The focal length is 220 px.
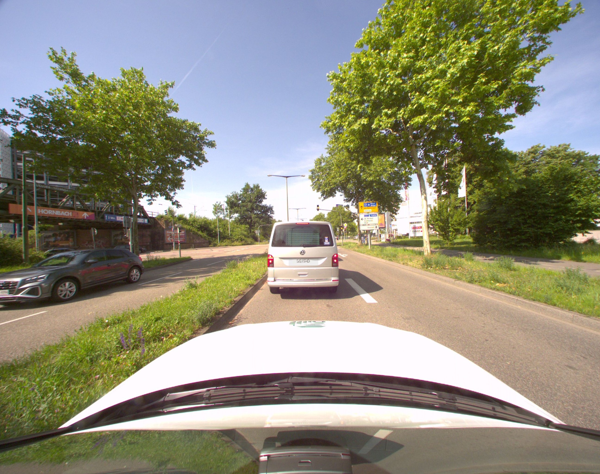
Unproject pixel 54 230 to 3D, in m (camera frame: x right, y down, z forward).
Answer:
(-40.79, -0.85, 36.65)

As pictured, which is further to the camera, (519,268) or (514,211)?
(514,211)

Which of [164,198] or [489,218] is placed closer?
[489,218]

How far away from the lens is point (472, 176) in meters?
12.8

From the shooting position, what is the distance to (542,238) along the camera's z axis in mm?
13113

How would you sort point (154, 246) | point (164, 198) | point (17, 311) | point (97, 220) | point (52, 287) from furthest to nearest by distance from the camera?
point (154, 246) → point (97, 220) → point (164, 198) → point (52, 287) → point (17, 311)

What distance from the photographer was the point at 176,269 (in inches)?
515

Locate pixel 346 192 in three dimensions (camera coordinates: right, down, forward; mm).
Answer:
(4817, -4849, 25316)

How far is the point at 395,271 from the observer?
977 cm

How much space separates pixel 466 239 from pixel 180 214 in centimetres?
5338

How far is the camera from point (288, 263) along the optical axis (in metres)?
5.52

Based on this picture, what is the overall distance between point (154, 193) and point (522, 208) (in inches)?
1062

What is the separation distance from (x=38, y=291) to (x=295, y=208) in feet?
204

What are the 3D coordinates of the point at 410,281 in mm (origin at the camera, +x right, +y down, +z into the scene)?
(3544, 1483, 7448)

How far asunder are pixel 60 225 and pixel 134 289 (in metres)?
43.9

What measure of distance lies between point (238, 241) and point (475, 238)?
49682mm

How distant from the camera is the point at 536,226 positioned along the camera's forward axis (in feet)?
44.2

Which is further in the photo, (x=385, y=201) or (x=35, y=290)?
(x=385, y=201)

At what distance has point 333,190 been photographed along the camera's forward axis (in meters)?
25.5

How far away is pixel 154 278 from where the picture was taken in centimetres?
1024

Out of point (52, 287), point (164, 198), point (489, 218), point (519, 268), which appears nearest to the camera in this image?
point (52, 287)

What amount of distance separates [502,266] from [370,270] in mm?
4843

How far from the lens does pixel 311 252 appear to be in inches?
228
